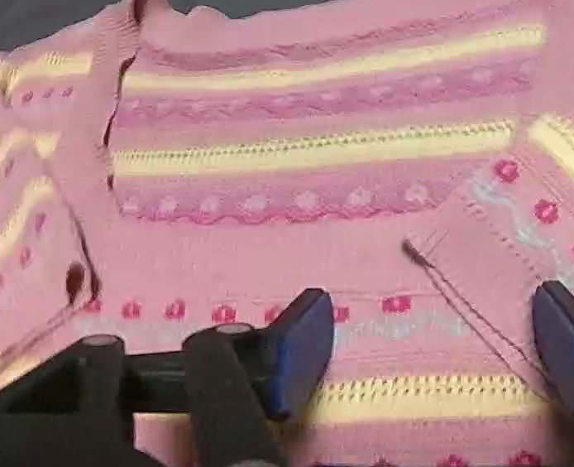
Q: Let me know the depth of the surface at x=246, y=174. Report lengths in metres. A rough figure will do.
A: 0.21m
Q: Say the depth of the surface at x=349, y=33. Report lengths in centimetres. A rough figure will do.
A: 24cm
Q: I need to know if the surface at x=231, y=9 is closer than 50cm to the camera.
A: yes
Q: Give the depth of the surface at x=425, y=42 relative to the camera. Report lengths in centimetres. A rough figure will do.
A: 22cm
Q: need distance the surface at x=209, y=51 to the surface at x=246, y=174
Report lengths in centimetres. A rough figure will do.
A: 8cm
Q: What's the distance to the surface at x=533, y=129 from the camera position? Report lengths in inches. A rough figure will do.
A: 7in
